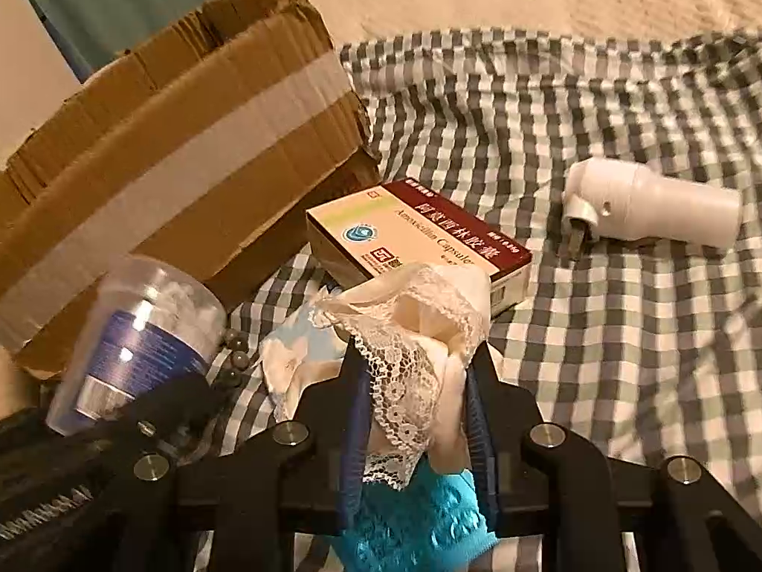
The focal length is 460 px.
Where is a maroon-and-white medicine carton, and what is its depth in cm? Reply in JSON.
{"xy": [426, 243], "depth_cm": 22.5}
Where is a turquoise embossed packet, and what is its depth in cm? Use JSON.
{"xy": [418, 541], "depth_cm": 15.5}
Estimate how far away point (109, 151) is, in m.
0.188
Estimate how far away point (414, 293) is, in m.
0.123
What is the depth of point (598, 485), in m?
0.062
